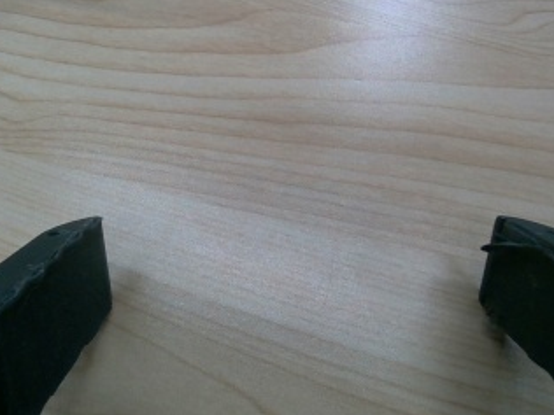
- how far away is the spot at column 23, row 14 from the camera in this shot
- 142 millimeters
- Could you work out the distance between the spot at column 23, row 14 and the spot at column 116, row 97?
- 60 millimeters
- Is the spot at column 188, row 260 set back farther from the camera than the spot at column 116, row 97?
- no
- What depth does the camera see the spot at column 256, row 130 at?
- 121 millimeters
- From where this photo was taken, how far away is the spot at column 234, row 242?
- 104 millimeters
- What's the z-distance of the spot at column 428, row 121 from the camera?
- 125 millimeters
